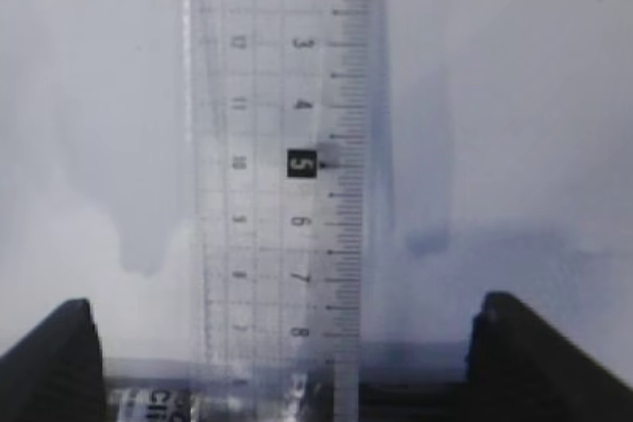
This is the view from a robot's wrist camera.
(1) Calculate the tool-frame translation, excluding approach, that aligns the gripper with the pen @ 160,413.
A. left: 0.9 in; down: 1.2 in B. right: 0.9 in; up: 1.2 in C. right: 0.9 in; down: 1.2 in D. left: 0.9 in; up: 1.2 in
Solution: A. left: 0.9 in; down: 1.2 in
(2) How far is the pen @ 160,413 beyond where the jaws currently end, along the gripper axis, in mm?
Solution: 13 mm
